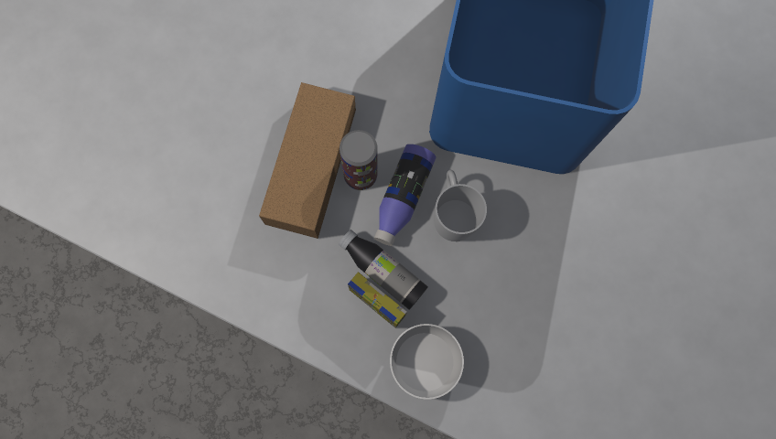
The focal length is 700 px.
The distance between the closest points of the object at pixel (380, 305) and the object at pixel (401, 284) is 0.9 centimeters.
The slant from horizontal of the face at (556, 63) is 0 degrees.
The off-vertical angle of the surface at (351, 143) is 90 degrees.
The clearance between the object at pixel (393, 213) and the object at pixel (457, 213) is 2.6 centimeters.
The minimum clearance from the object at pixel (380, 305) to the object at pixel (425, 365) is 1.3 centimeters.
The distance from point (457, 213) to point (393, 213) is 10.8 centimeters.
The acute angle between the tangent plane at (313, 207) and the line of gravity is 90 degrees.
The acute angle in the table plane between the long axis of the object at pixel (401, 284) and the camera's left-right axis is 40 degrees.
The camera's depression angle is 77 degrees.
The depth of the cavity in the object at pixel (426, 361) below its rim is 4.1 centimeters.
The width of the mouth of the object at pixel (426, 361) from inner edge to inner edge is 10.1 centimeters.
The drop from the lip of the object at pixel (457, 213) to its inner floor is 7.0 centimeters.
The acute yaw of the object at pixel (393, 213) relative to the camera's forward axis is 18 degrees.
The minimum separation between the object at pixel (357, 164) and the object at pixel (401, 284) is 6.8 centimeters.
